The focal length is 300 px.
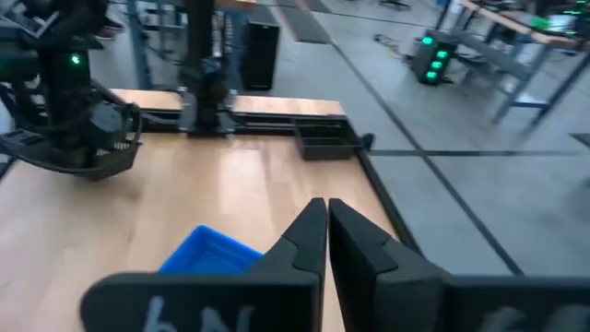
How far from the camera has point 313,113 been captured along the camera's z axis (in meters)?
0.859

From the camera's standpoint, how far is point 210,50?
2.015 feet

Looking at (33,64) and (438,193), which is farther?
(438,193)

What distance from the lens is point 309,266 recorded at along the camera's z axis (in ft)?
0.199

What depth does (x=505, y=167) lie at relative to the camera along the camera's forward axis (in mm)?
2478

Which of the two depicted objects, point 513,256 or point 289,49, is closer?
point 513,256

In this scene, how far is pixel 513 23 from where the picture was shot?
2831 millimetres

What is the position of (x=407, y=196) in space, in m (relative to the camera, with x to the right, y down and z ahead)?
(0.750, 0.219, 1.969)

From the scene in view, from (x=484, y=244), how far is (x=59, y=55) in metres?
2.107

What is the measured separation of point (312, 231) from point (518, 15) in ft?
13.115

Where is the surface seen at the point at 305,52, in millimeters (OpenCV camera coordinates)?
(138, -1350, 3586)

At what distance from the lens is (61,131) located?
43.9 centimetres

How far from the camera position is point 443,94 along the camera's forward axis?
3.401 meters

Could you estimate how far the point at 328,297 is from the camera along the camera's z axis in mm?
446

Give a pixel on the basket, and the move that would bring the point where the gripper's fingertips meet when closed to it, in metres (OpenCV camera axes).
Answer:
(100,160), offset (-0.337, -0.025, 0.386)

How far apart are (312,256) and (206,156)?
63.3 centimetres

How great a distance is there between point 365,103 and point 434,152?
80.0cm

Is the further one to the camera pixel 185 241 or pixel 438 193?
pixel 438 193
